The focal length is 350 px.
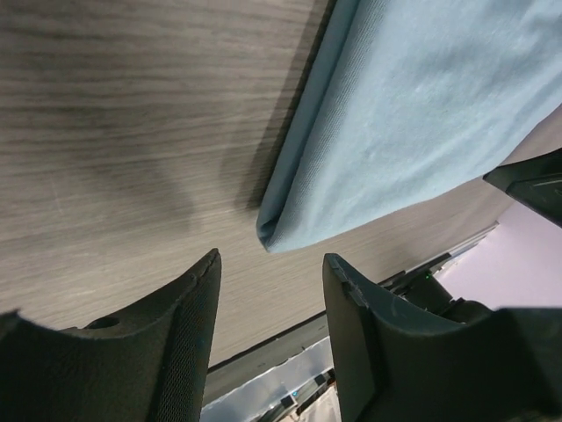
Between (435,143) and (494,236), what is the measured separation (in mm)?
710

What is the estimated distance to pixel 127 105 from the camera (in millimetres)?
96

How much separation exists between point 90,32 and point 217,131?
0.163ft

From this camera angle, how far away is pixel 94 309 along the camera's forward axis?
0.157 meters

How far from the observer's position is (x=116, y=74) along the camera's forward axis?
0.290 feet

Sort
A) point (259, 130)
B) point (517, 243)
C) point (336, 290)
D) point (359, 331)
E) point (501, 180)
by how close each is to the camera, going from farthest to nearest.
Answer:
point (517, 243), point (501, 180), point (259, 130), point (336, 290), point (359, 331)

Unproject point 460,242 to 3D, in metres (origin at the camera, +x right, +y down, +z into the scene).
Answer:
(0.335, 0.055, 0.643)

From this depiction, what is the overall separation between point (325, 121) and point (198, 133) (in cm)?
4.9

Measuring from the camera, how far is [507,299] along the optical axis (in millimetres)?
780

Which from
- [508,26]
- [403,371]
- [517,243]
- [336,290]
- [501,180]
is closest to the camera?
[403,371]

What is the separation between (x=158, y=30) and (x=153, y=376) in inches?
3.16

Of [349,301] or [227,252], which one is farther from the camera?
[227,252]

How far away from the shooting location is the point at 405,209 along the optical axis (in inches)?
12.17

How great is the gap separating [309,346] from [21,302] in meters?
0.452

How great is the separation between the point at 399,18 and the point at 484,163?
0.664 ft

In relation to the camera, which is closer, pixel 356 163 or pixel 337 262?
pixel 337 262

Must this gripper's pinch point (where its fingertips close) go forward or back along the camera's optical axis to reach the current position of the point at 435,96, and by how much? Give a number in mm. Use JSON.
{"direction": "forward", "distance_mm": 20}

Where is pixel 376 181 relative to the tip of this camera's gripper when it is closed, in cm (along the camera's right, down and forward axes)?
(5.7, -3.6, 4.5)

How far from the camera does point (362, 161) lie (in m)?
0.171

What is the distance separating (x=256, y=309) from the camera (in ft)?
0.927

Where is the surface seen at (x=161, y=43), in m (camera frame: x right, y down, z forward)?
(-0.032, -0.044, 0.089)

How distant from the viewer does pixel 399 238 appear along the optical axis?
1.237 ft

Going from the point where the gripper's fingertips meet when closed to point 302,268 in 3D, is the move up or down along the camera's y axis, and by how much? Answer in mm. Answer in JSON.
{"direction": "down", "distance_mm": 26}

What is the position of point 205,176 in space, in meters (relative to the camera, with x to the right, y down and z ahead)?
(-0.030, -0.014, 0.134)

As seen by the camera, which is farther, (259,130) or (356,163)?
(356,163)

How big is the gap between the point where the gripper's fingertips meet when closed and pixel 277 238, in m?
0.019

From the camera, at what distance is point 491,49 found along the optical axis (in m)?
0.168
